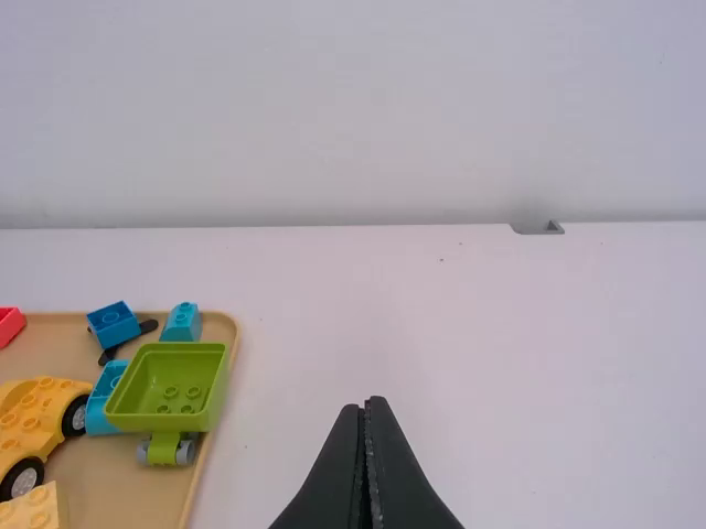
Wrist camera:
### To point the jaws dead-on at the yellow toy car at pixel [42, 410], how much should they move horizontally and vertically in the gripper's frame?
Left 21.3 centimetres, down 13.6 centimetres

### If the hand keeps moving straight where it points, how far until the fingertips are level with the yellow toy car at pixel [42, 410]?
About 14.2 centimetres

